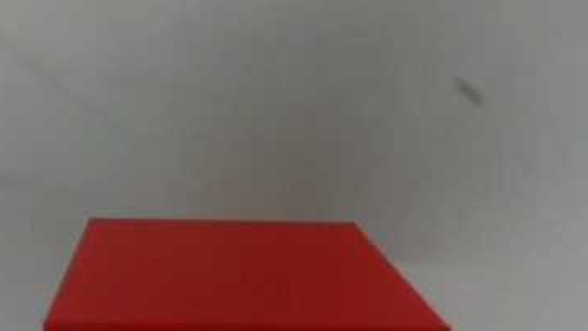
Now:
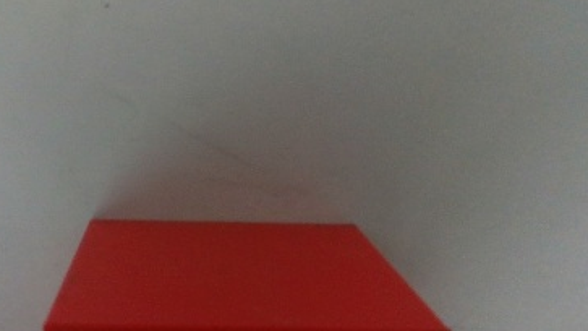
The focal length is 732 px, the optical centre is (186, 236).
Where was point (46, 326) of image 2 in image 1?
on the gripper
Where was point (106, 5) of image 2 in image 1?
out of view
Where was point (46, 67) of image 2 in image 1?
out of view
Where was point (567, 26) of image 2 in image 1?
out of view
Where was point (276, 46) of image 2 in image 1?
out of view
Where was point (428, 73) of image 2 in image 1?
out of view
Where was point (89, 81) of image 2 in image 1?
out of view
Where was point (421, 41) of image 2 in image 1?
out of view
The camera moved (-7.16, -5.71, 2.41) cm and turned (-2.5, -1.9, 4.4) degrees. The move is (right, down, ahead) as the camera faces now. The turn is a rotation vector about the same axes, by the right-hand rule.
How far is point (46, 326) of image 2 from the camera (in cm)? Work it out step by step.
In image 1: it moves with the camera, so can't triangulate
Depth ~ 9.4 cm
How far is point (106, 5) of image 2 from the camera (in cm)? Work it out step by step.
In image 1: out of view, so can't triangulate
Depth ~ 12.9 cm
